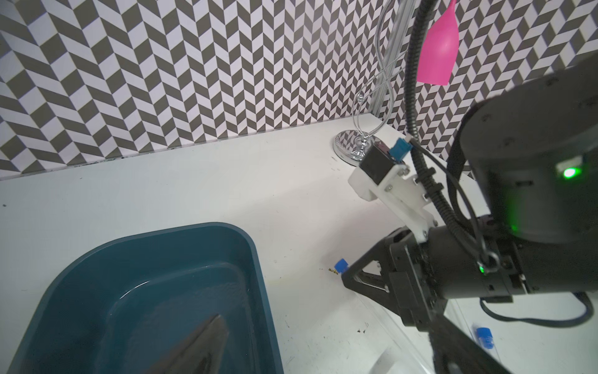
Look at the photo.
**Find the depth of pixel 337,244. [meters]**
roughly 0.331m

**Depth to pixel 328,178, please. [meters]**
roughly 0.441m

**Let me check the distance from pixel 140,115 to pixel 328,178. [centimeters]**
roughly 38.0cm

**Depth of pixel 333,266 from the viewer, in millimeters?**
roughly 304mm

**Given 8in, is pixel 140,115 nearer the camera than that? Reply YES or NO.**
NO

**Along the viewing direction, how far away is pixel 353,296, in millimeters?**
roughly 279mm

